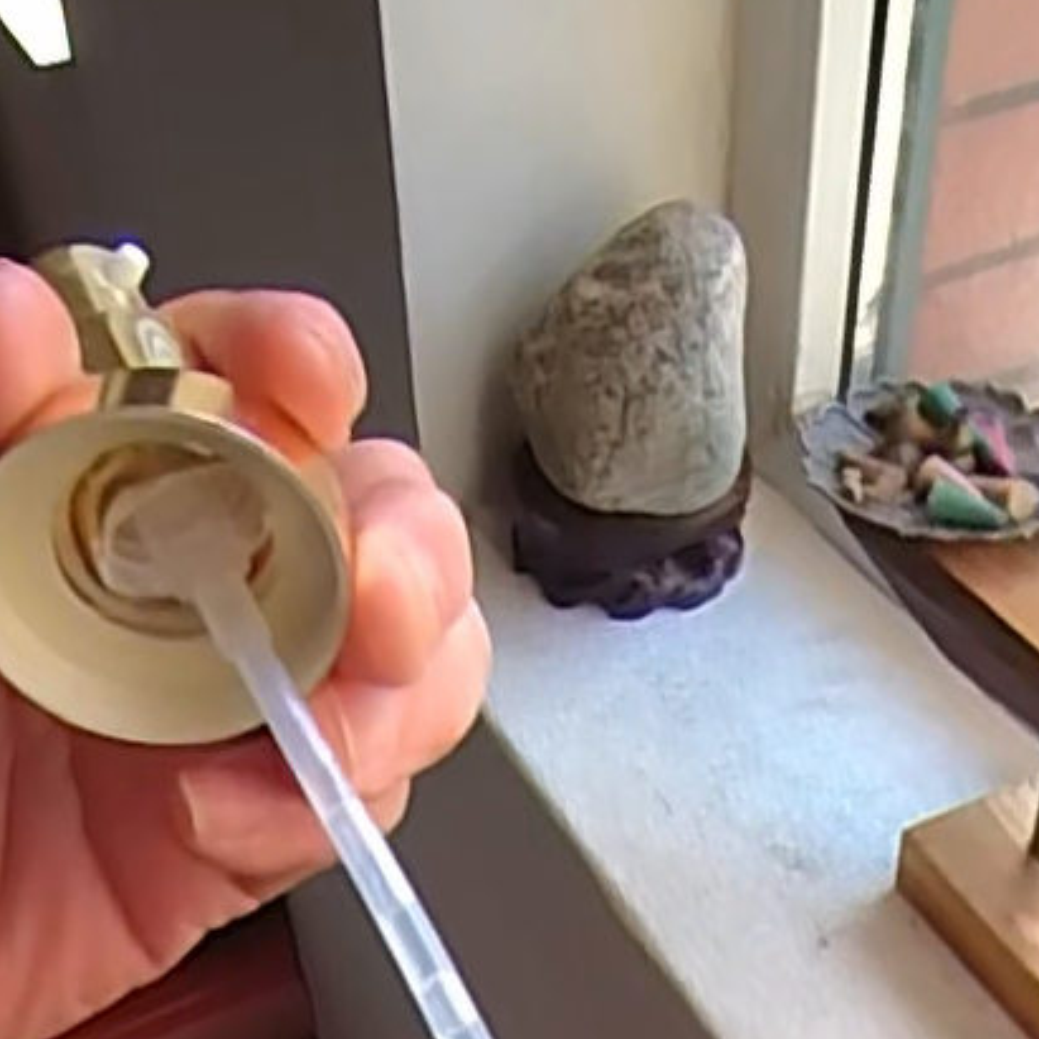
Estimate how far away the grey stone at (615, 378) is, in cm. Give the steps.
Endpoints: (661, 203), (661, 517)
Actual span ≈ 11.3 cm
Span in the image = 517 − 203 = 314 px
Focal length ≈ 1590 px
Distance from the camera = focal length × actual span ÷ span in the image = 1590 × 11.3 ÷ 314 = 57.2 cm
